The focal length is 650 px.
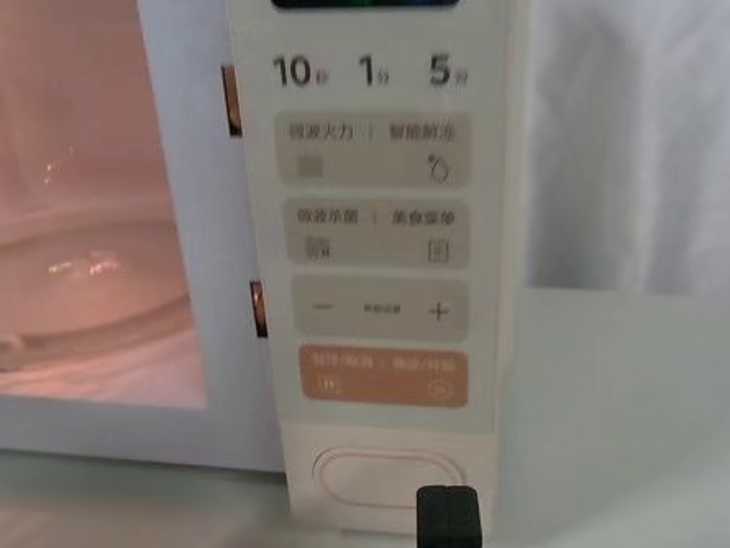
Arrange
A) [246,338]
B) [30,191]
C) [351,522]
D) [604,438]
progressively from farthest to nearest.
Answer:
[30,191]
[604,438]
[351,522]
[246,338]

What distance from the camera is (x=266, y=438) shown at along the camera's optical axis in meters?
0.262

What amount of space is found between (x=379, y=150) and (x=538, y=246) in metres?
0.385

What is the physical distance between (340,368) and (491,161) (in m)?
0.089

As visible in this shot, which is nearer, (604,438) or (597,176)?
(604,438)

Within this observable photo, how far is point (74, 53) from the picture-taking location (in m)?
0.507

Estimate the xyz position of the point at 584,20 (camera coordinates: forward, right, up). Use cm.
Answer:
(47.0, 16.4, 18.9)

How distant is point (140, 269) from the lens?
0.413 m

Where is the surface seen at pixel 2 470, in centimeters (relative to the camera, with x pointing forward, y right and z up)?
(32.1, -17.4, -9.4)

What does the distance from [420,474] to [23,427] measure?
0.192 meters

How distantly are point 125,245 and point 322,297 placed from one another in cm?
28.0

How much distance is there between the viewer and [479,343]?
0.211 m

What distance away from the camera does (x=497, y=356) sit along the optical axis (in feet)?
0.698

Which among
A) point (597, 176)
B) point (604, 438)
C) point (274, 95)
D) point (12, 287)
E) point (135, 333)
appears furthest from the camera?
point (597, 176)

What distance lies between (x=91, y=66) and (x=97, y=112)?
0.118ft

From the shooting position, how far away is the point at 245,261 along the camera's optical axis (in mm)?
217

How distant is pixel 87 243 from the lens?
1.492 ft

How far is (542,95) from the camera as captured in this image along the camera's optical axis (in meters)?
0.499

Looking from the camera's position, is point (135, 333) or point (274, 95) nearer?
point (274, 95)

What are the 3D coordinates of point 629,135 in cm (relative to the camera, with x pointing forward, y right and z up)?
(49.3, 20.7, 10.9)

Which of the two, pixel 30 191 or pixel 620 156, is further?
pixel 30 191

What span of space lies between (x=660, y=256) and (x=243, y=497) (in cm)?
39.6

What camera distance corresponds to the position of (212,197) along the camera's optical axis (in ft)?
0.686
